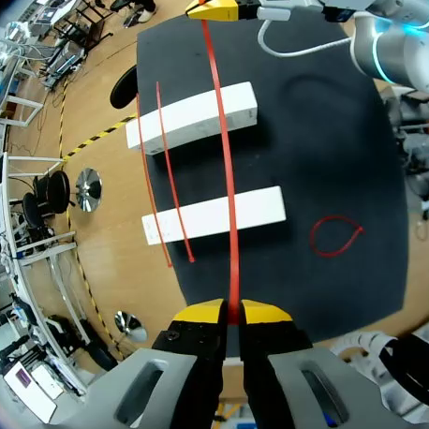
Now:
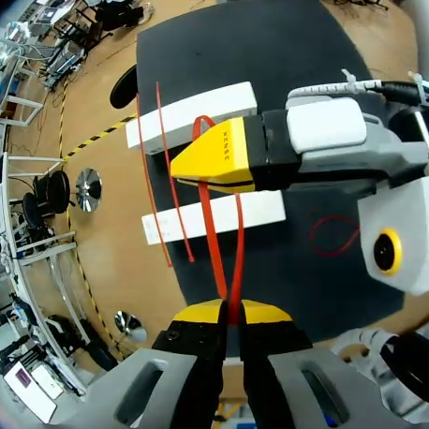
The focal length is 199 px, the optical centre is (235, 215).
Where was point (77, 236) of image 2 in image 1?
[77, 236]
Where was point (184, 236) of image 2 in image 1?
[185, 236]
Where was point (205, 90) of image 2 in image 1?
[205, 90]
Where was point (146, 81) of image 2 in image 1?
[146, 81]
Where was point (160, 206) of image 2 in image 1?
[160, 206]
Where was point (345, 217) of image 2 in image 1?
[344, 218]
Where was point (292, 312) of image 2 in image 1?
[292, 312]
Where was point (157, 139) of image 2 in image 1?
[158, 139]
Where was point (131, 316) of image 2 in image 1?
[131, 316]
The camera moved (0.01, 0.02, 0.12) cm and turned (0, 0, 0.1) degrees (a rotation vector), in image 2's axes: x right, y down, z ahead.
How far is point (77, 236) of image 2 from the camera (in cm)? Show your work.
Same point in image 1: (77, 236)
Lens distortion: too large to triangulate
Depth by eye ≈ 142.9 cm
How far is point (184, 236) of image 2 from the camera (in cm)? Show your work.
Same point in image 1: (185, 236)
Lens distortion: small
Corrected for the turn = (185, 236) rotated by (0, 0, -0.1) degrees = (185, 236)
Shift in x = 185 − 184 = 1 px, too small to triangulate
Depth by eye ≈ 37.0 cm
